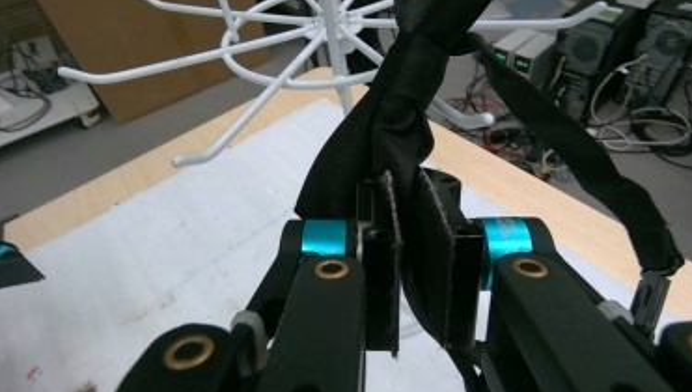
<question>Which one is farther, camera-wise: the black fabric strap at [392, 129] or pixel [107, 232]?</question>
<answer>Pixel [107, 232] is farther.</answer>
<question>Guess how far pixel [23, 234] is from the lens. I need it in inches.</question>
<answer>Roughly 17.0 in from the viewpoint.</answer>
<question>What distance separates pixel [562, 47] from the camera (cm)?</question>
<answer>129.5 cm, roughly.</answer>
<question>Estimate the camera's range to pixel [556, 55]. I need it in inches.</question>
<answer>About 52.1 in from the camera.</answer>
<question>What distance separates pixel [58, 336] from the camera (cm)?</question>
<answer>That's 32.4 cm.</answer>
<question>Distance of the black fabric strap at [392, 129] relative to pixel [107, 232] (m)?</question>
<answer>Best guess: 0.387 m.</answer>
